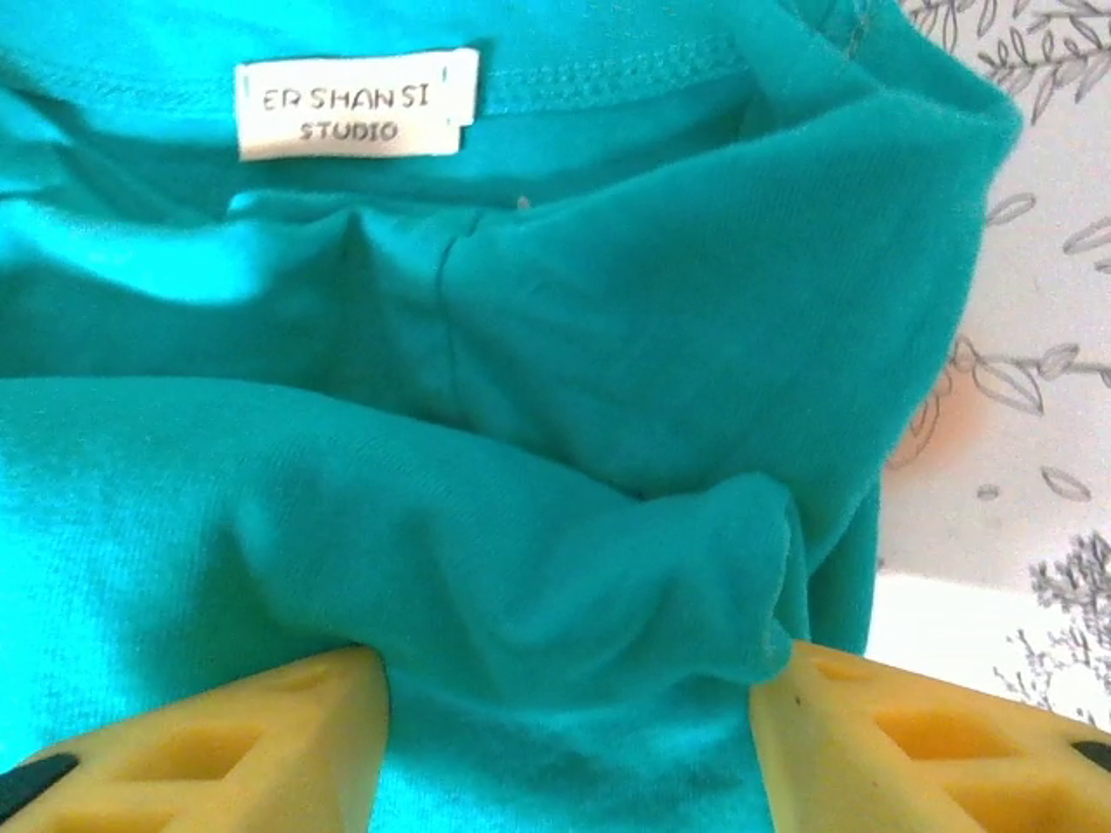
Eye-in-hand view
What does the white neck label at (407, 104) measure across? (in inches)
0.6 inches
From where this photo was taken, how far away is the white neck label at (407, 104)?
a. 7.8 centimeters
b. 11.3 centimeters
b.
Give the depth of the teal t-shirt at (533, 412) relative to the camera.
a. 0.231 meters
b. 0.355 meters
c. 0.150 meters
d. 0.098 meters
d.
